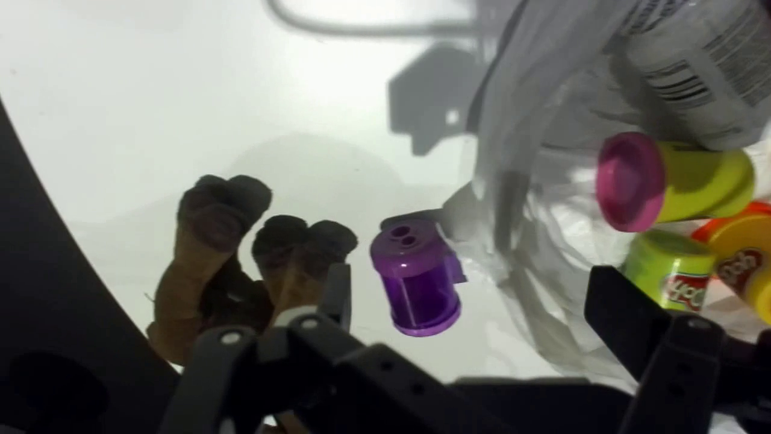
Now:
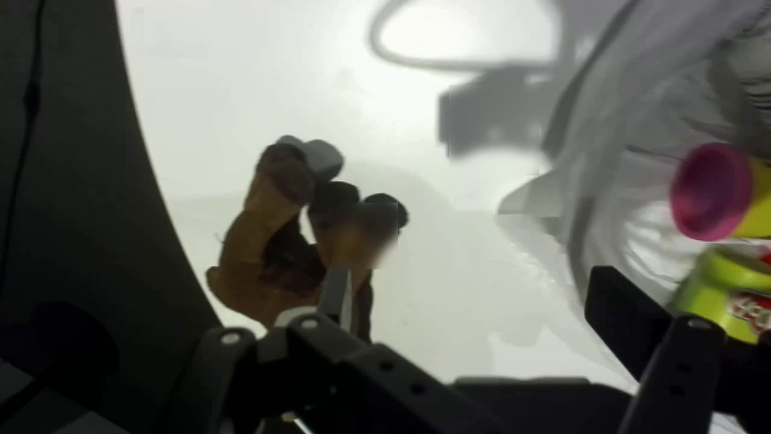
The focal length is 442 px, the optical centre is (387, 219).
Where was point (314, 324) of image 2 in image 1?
on the gripper
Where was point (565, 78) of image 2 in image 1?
[474, 85]
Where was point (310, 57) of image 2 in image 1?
[213, 97]
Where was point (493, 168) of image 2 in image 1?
[420, 182]
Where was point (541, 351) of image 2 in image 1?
[502, 349]
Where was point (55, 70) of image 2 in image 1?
out of view
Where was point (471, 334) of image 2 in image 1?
[432, 343]
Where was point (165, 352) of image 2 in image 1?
[156, 385]
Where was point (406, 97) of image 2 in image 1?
[319, 125]
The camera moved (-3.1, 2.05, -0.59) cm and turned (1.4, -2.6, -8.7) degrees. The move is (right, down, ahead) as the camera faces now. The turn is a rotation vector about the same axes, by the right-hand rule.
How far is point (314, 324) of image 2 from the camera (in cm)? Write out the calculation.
Same point in image 1: it moves with the camera, so can't triangulate
Depth by eye ≈ 11.4 cm
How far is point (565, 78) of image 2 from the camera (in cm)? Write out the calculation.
Same point in image 1: (474, 85)
Lens distortion: small
With the camera's turn undone = (474, 85) rotated by (-1.4, 2.6, 8.7) degrees = (513, 112)
Shift in x = 513 − 565 = -52 px
Pixels from centre = 513 − 387 = 126 px
Depth = (focal length × move right − pixels from centre × move ahead) / shift = (442 × (-3.1) − 126 × (-0.59)) / (-52) = (-1370.2 − (-74.34)) / (-52) = -1295.86 / (-52) = 24.9 cm
